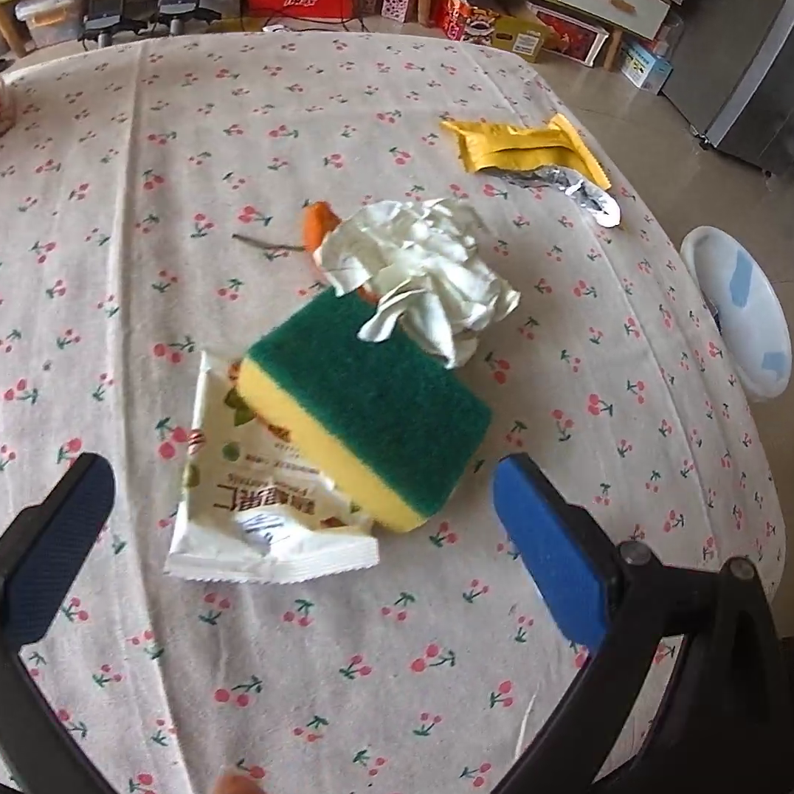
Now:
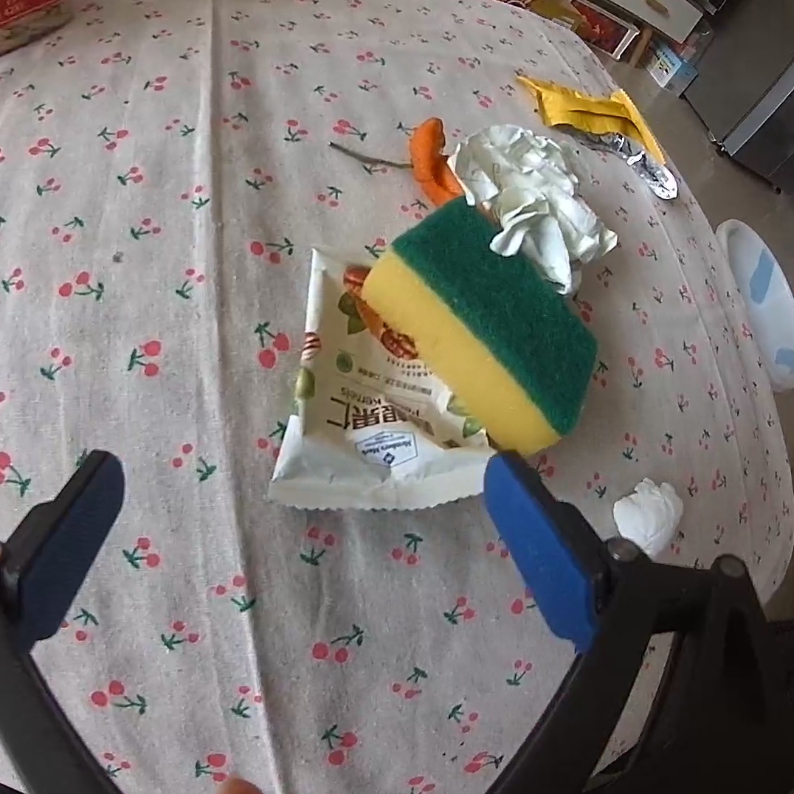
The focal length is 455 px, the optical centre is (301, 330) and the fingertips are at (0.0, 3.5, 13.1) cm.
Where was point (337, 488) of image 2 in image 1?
[222, 562]
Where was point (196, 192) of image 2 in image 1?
[108, 302]
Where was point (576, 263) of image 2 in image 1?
[467, 333]
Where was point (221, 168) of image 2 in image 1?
[130, 275]
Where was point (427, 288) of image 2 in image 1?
[280, 391]
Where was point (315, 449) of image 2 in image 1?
[200, 531]
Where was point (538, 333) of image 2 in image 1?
[405, 419]
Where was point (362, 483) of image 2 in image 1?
[244, 559]
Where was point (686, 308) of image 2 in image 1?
[632, 342]
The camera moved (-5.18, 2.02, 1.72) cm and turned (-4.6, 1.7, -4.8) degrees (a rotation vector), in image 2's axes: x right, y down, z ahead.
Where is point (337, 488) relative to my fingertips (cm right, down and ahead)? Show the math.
Same point in image 1: (222, 562)
Lens distortion: too large to triangulate
Depth by eye ≈ 13.8 cm
Right of the camera ≈ 1.1 cm
Down from the camera ≈ 5.0 cm
From the fingertips = (right, down, depth) − fingertips = (1.1, 5.0, 13.8) − (0.0, 3.5, 13.1) = (1.1, 1.5, 0.7) cm
If I closed now, would that point be between the fingertips? maybe
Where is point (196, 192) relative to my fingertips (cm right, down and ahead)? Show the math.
Same point in image 1: (108, 302)
Lens distortion: too large to triangulate
Depth by eye ≈ 18.2 cm
Right of the camera ≈ -4.4 cm
Down from the camera ≈ -5.8 cm
From the fingertips = (right, down, depth) − fingertips = (-4.4, -5.8, 18.2) − (0.0, 3.5, 13.1) = (-4.4, -9.3, 5.1) cm
If I closed now, would that point be between the fingertips? no
